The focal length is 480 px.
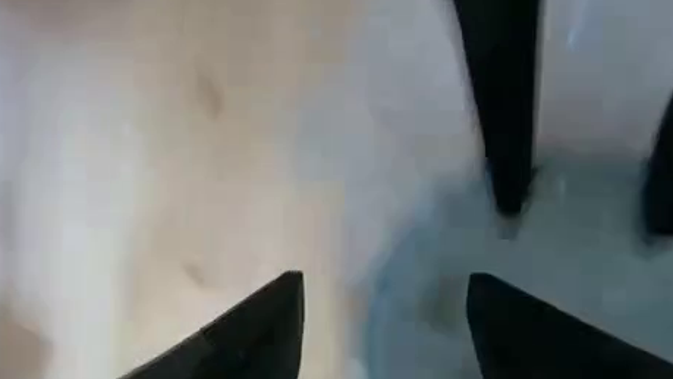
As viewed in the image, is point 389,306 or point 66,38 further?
point 66,38

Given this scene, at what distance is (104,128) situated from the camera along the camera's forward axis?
282 millimetres

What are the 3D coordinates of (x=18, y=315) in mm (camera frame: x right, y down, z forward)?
(-198, 78, 294)

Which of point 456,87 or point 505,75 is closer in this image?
point 505,75

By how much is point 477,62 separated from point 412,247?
0.14 meters

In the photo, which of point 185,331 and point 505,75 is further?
point 185,331

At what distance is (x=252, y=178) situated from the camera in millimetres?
250

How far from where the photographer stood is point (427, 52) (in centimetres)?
22.5

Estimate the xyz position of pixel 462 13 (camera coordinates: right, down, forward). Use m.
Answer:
(0.023, -0.031, 0.086)

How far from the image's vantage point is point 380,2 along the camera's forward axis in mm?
234

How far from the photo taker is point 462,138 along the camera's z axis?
218 mm

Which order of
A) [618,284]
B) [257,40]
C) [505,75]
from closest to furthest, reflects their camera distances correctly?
[505,75] → [618,284] → [257,40]

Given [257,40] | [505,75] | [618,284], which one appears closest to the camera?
[505,75]

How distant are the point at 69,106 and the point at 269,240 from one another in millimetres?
154

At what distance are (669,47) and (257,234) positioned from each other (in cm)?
20.3

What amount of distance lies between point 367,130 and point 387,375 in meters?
0.12

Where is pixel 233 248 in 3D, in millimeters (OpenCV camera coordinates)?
(-54, 32, 251)

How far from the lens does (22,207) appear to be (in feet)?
0.98

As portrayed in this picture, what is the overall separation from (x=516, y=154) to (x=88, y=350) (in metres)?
0.27

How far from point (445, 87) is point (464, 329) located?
0.367 ft

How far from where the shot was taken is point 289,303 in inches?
3.48

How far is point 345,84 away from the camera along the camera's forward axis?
23.7cm

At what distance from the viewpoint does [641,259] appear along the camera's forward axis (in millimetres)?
192
